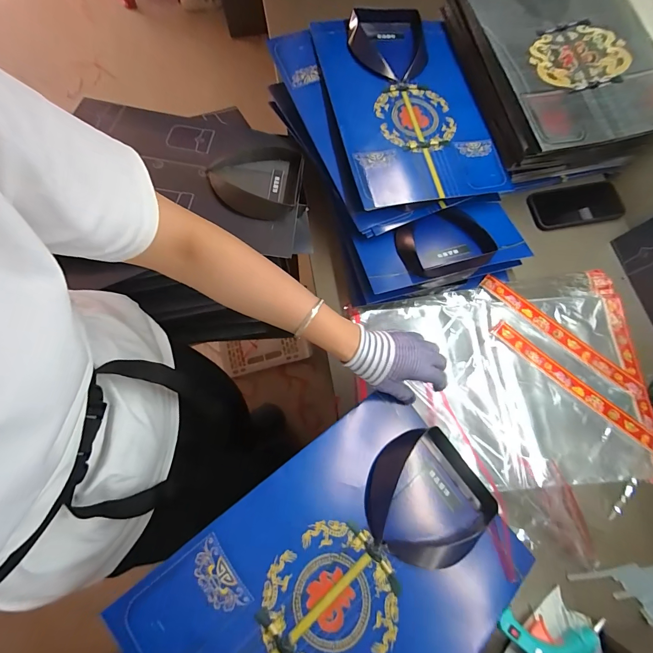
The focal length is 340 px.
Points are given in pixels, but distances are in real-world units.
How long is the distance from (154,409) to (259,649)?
0.269m

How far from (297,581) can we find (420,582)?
14.2cm

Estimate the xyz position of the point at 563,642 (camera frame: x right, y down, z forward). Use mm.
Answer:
(314, 418, 455)

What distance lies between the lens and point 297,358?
1387mm

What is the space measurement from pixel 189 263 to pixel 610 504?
2.258 ft

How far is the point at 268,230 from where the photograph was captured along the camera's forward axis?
1.792 feet

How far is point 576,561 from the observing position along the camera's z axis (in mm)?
498

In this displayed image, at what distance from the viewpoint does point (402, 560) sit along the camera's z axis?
0.395m

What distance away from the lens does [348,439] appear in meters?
0.443

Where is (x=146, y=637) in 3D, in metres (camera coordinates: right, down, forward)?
(-0.160, 0.277, 0.306)

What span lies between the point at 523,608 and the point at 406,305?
1.563 ft

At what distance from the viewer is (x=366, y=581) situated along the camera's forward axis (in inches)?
15.04

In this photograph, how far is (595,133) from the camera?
1.808ft

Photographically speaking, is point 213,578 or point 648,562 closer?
point 213,578

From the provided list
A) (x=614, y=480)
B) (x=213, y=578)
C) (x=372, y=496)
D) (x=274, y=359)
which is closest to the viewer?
(x=213, y=578)

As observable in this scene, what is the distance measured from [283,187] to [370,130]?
7.23 inches

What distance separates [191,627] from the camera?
1.056 feet

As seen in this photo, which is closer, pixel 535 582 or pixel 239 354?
pixel 535 582

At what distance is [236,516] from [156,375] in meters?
0.178

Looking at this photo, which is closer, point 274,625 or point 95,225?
point 95,225

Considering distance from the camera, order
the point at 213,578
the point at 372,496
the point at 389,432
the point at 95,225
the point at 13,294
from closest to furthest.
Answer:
the point at 13,294 < the point at 95,225 < the point at 213,578 < the point at 372,496 < the point at 389,432

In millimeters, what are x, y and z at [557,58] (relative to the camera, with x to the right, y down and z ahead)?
(405, -470, 603)

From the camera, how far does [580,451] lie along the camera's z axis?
54.0 centimetres
